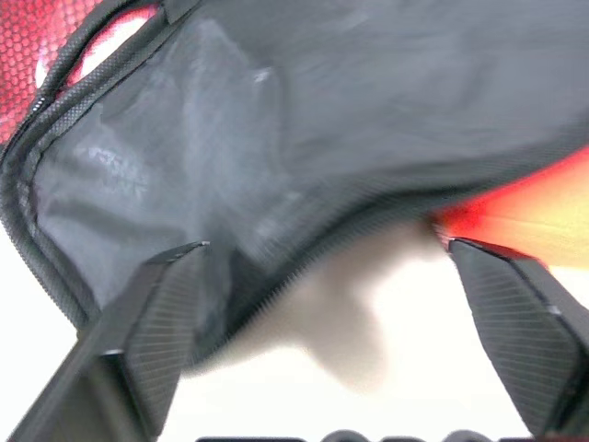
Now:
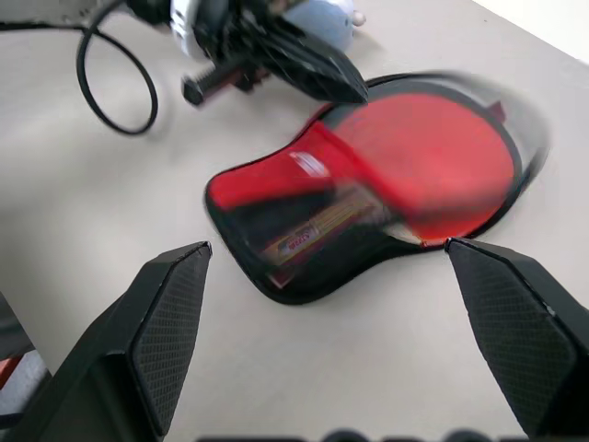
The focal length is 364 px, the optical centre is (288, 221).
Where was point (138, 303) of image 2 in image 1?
on the gripper
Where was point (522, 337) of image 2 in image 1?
on the gripper
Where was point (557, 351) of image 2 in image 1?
on the gripper
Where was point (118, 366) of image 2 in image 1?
on the gripper
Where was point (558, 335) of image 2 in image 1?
on the gripper
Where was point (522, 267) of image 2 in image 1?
on the gripper
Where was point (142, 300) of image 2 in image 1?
on the gripper
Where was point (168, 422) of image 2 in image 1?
on the gripper
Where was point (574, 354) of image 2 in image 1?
on the gripper
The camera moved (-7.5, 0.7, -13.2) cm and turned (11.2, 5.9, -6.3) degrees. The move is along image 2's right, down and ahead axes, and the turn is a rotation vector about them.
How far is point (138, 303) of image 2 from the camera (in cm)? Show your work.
In image 1: it moves with the camera, so can't triangulate
Depth ≈ 6.8 cm
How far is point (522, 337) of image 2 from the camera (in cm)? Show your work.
In image 1: it moves with the camera, so can't triangulate
Depth ≈ 7.0 cm
